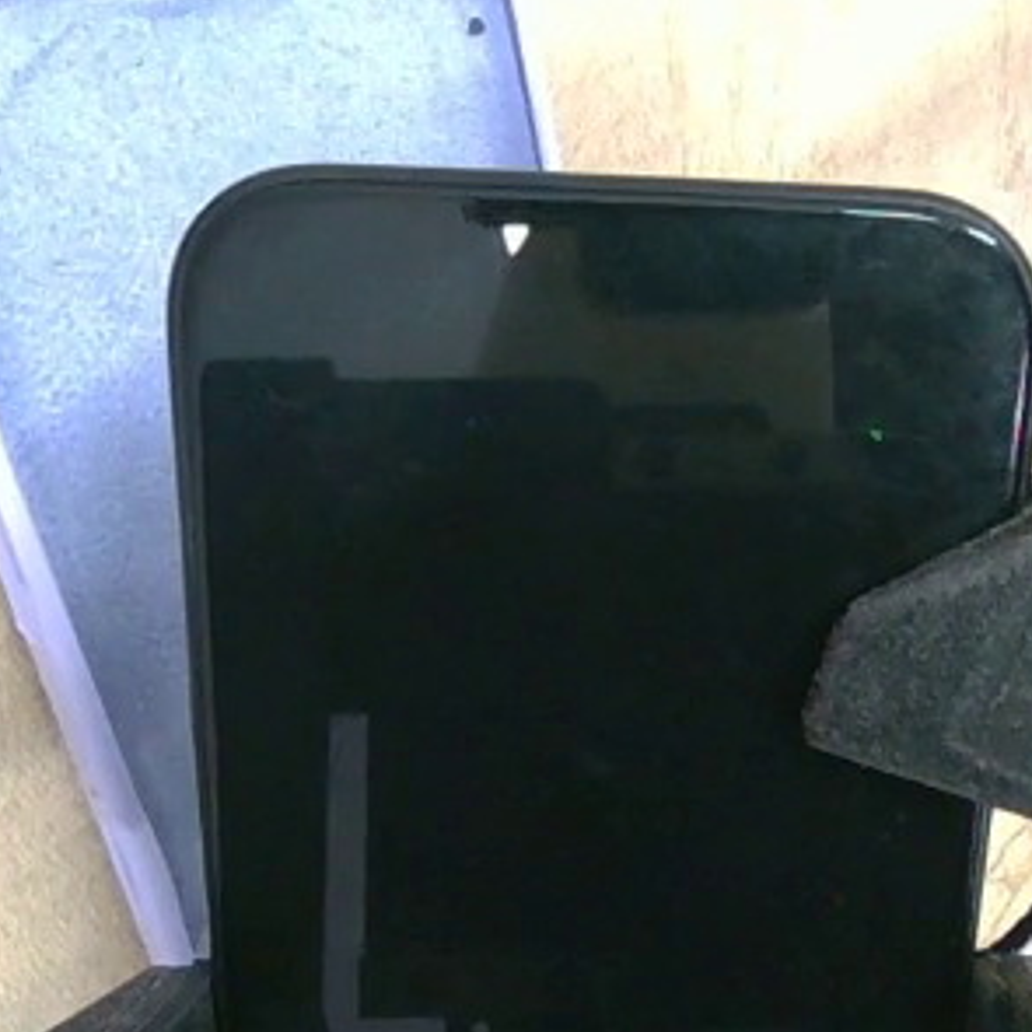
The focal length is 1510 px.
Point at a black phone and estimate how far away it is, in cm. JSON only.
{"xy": [592, 418], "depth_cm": 12.3}
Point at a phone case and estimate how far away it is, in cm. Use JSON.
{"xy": [78, 75], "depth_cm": 15.4}
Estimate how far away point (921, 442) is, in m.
0.124
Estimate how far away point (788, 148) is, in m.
0.213
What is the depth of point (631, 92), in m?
0.195
